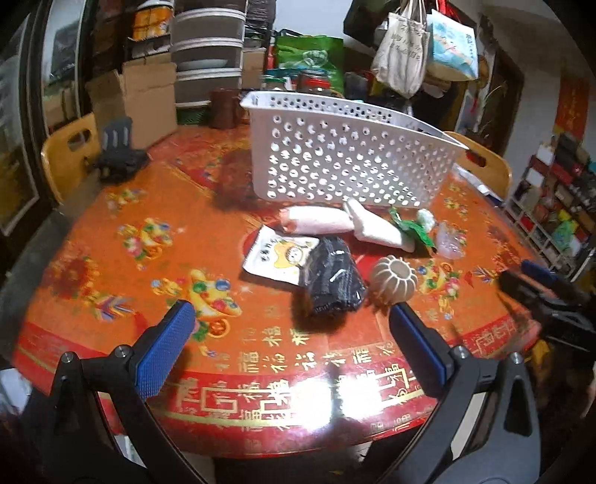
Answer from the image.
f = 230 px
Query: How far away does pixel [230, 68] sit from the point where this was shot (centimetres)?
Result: Somewhere near 53.6 centimetres.
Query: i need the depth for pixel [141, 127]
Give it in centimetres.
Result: Estimated at 37.6 centimetres.
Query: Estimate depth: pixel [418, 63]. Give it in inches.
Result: Maybe 25.7 inches.
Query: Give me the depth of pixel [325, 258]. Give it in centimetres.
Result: Close to 17.0 centimetres.
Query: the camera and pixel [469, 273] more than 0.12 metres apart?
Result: yep
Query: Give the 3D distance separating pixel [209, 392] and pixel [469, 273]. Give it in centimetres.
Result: The distance is about 30.6 centimetres.
